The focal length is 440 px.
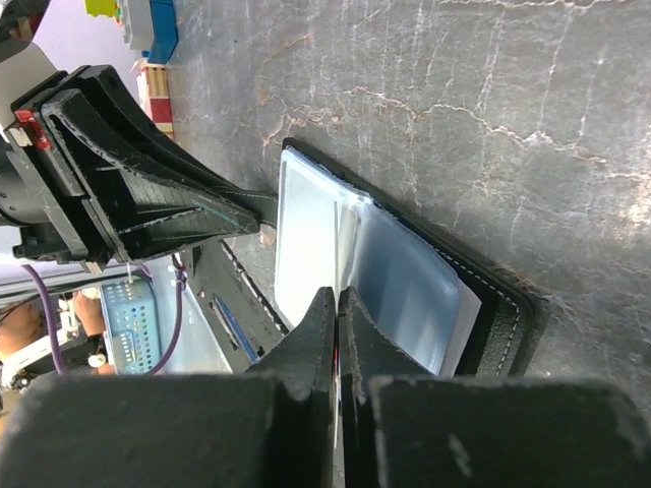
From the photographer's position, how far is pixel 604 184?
99mm

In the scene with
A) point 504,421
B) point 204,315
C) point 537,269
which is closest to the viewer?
point 504,421

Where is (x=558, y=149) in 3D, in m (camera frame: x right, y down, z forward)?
(0.058, -0.024, 0.107)

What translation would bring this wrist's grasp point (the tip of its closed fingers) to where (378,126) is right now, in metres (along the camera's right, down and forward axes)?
(0.016, -0.062, 0.019)

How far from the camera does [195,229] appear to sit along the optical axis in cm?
26.7

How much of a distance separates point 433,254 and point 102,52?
2.364 feet

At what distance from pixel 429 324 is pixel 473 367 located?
1.9 centimetres

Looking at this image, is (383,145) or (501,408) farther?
(383,145)

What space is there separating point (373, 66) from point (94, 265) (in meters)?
0.195

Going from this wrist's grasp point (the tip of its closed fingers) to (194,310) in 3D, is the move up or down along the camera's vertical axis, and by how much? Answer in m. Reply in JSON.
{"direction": "down", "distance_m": 0.062}

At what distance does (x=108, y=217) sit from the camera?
243mm

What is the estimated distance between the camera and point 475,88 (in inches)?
4.98

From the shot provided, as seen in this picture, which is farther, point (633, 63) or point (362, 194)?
point (362, 194)

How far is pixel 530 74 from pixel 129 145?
204mm

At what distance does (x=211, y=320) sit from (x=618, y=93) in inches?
16.45

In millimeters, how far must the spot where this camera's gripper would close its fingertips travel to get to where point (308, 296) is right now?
78

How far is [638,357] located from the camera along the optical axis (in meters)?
0.098

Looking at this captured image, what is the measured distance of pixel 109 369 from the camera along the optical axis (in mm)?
1379

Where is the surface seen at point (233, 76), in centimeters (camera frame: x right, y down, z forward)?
(-6.2, -11.3, 29.9)

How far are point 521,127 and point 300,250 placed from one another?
131 millimetres

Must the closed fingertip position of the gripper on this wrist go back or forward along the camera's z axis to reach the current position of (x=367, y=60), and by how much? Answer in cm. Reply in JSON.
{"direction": "forward", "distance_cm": 1.9}

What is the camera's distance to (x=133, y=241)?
262mm

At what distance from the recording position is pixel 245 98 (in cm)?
28.6

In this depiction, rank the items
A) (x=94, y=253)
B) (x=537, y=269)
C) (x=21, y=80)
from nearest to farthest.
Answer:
(x=537, y=269) → (x=21, y=80) → (x=94, y=253)

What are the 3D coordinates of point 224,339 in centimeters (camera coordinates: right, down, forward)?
(-9.6, 9.0, 42.1)

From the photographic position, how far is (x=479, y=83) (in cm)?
12.5

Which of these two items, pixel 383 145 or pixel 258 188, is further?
pixel 258 188
